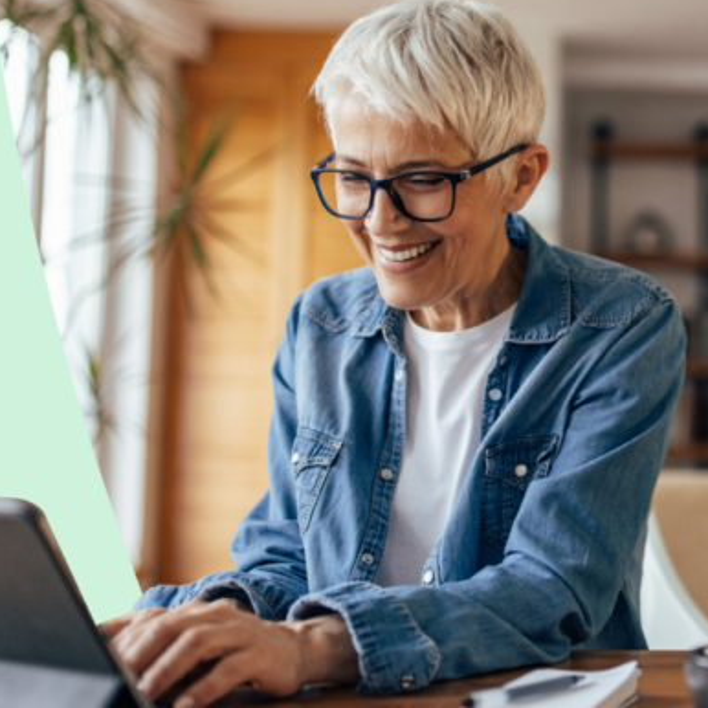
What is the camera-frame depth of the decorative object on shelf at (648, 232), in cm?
547.3
